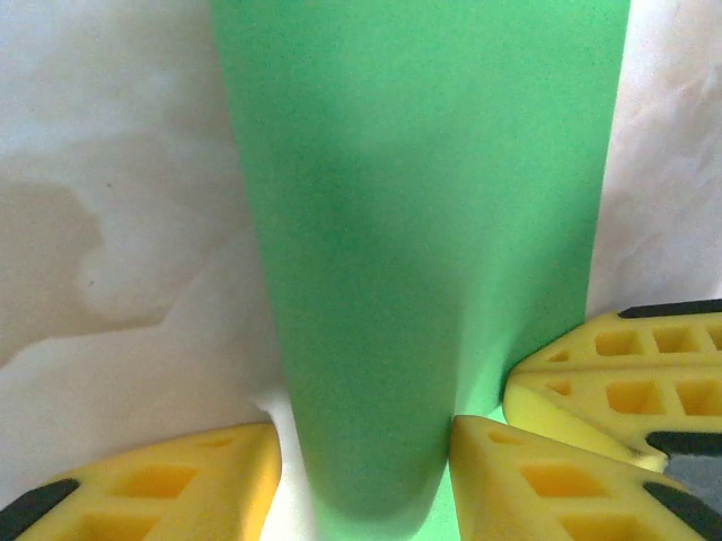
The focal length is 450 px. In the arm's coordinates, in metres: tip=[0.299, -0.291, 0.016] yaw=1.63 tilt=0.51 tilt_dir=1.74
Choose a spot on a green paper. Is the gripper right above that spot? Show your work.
Green paper: at (422, 140)
Spot straight below the gripper: (352, 429)
Gap right in the image: about 0.014 m
Gap up in the image: about 0.060 m
Image right, in the arm's axes = (cos(yaw), sin(yaw)) = (cos(1.63), sin(1.63)) = (-0.059, 0.998)
Image up, in the arm's axes = (-sin(yaw), cos(yaw)) = (-0.998, -0.059)
Move = gap right * image right + gap up * image up = 0.014 * (-0.059, 0.998) + 0.060 * (-0.998, -0.059) = (-0.061, 0.010) m
Target = tip + move = (0.299, -0.291) + (-0.061, 0.010) = (0.238, -0.281) m
Length of the move = sqrt((-0.061)^2 + 0.010^2) = 0.062 m
Lined up (within 0.02 m)? 0.062 >= 0.02, so no
